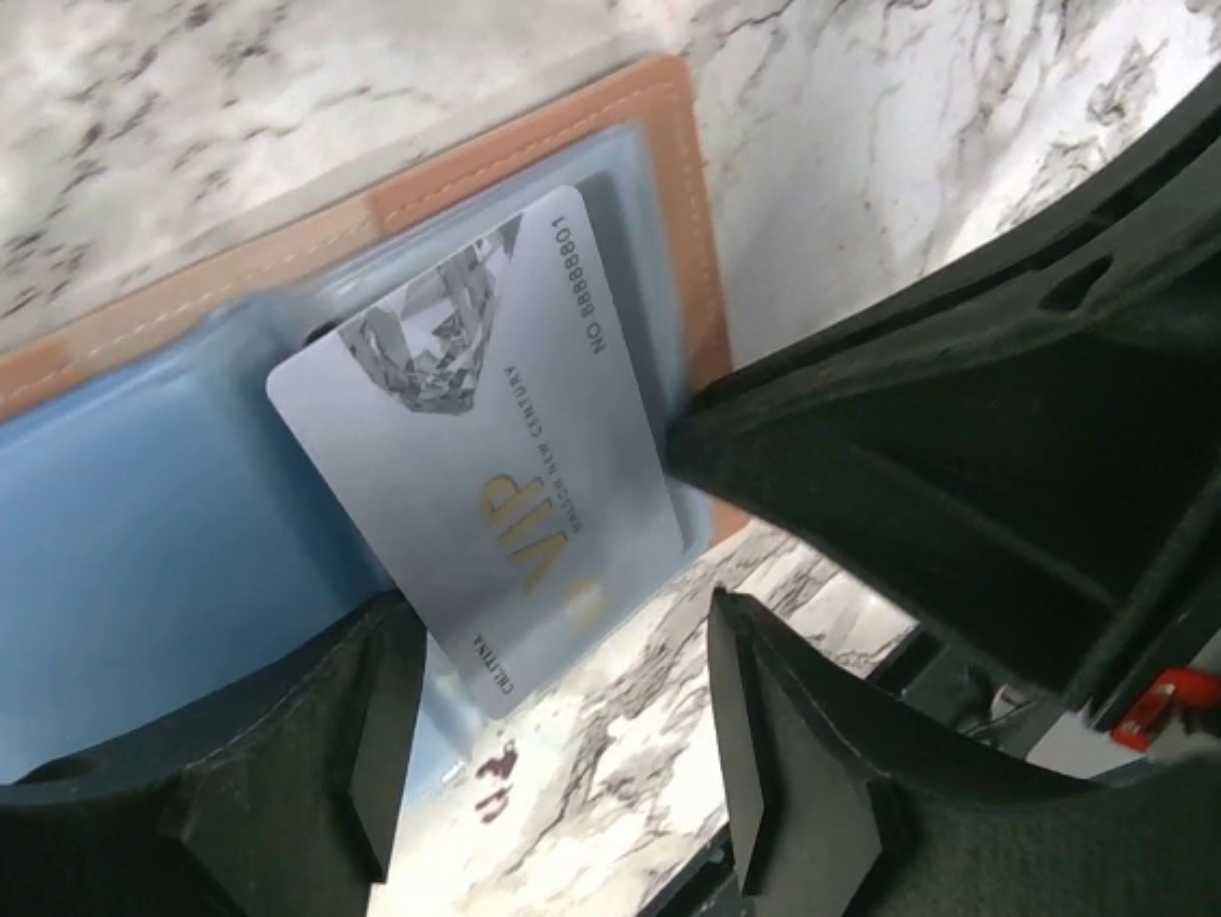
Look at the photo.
The real-world width of the thin credit card is close to 2.1 inches.
The thin credit card appears at a camera distance of 5.2 inches.
